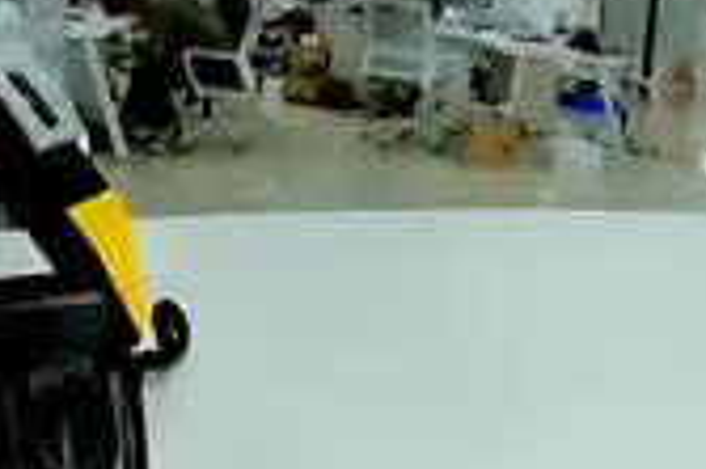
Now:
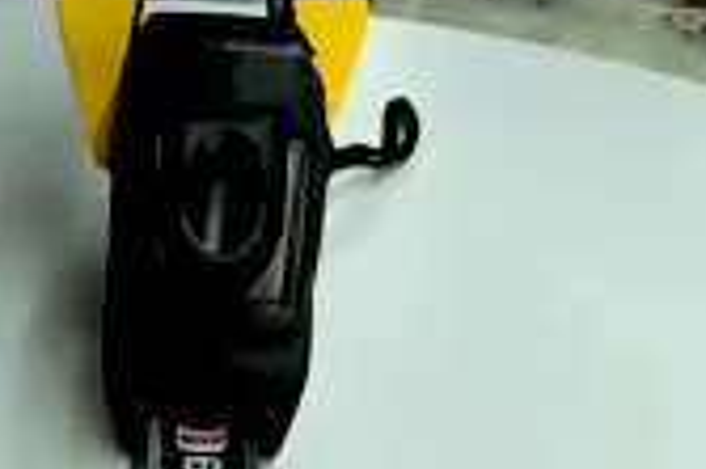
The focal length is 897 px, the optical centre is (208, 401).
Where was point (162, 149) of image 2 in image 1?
[13, 399]
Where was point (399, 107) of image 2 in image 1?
[165, 309]
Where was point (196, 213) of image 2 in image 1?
[52, 444]
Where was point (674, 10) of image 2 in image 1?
[369, 126]
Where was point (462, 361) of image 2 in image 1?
out of view
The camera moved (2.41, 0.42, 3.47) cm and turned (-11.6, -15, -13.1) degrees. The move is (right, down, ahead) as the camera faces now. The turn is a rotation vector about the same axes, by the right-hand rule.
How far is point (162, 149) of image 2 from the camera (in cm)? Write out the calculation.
Match in image 1: (13, 399)
Lens distortion: too large to triangulate
Estimated depth ≈ 17.6 cm
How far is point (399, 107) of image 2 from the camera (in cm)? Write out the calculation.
Match in image 1: (165, 309)
Lens distortion: too large to triangulate
Estimated depth ≈ 35.7 cm
